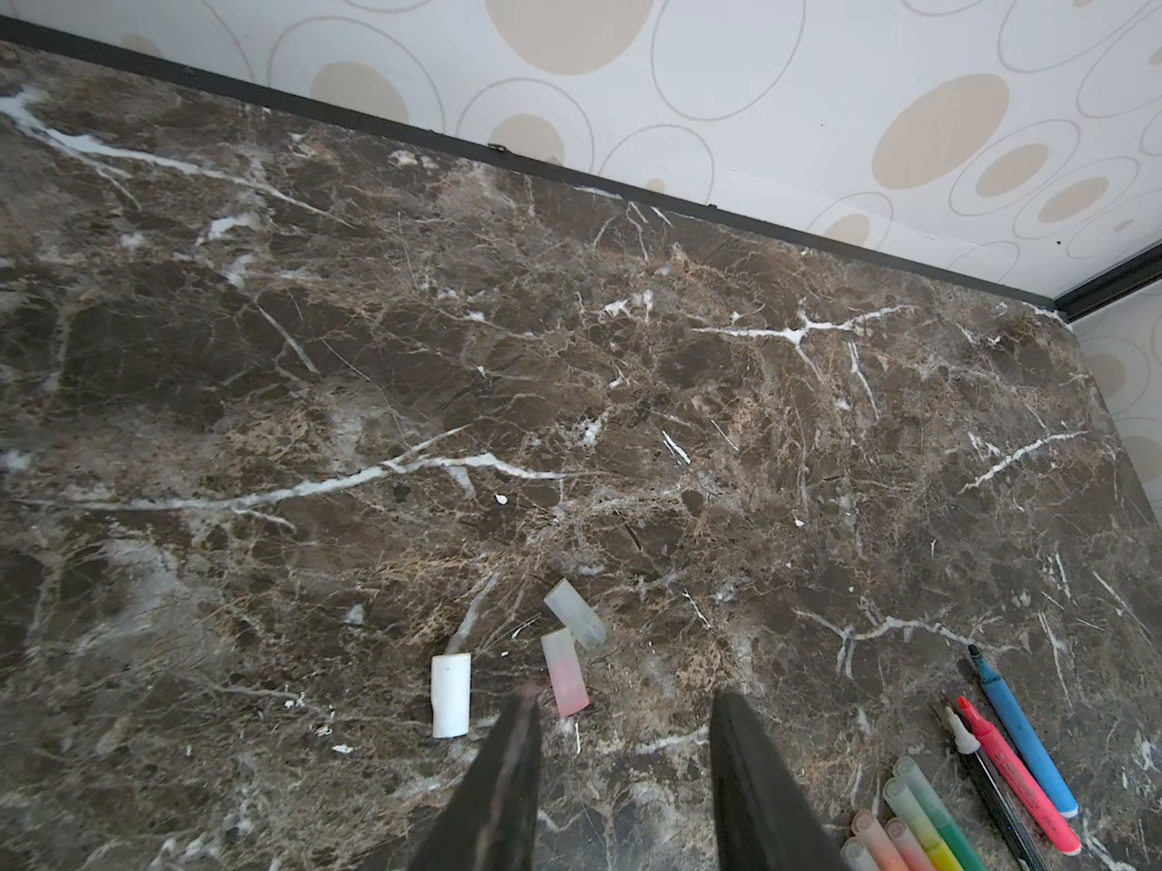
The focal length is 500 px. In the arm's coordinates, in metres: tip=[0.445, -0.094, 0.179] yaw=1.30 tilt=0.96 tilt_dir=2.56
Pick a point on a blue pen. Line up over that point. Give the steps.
Blue pen: pixel (1037, 760)
Where the gripper would land: (485, 699)
Gap right in the picture ≈ 0.388 m
Gap up in the picture ≈ -0.043 m
Picture right, in the arm's axes = (cos(yaw), sin(yaw)) = (cos(1.30), sin(1.30)) = (0.267, 0.964)
Picture up, in the arm's axes = (-sin(yaw), cos(yaw)) = (-0.964, 0.267)
Move = gap right × picture right + gap up × picture up = 0.388 × (0.267, 0.964) + (-0.043) × (-0.964, 0.267) = (0.145, 0.363) m
New position = tip + move = (0.445, -0.094) + (0.145, 0.363) = (0.590, 0.269) m
Length of the move = √(0.145² + 0.363²) = 0.391 m
Lined up before the move (within 0.02 m)? 0.391 ≥ 0.02, so no
